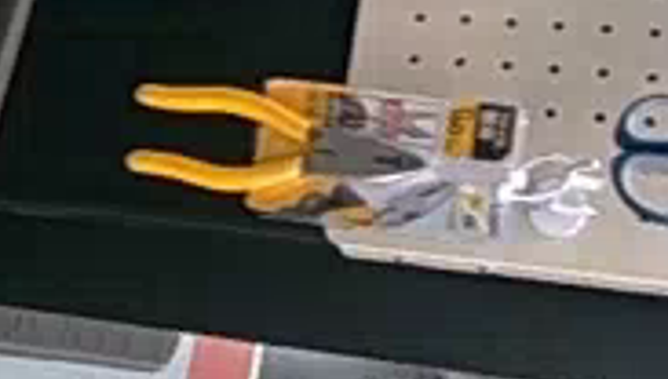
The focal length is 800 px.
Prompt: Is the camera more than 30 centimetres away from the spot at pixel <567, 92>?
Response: yes

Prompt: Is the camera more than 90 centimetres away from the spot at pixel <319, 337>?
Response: no

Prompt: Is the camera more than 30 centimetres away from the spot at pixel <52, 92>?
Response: yes

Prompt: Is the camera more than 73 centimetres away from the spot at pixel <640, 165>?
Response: no

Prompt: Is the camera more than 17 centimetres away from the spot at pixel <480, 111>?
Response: yes

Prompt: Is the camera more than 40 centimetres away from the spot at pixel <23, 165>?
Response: yes

